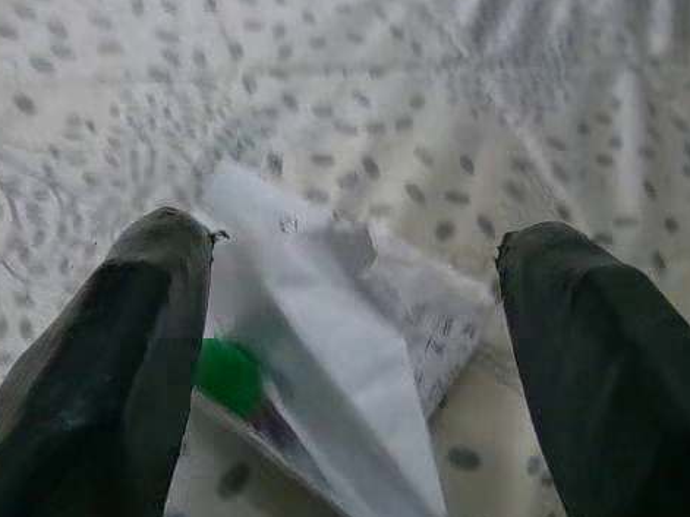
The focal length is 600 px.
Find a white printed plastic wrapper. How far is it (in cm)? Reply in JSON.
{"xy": [361, 330], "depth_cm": 11.2}
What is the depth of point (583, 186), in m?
0.219
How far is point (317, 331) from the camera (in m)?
0.112
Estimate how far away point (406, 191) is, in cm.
19.6
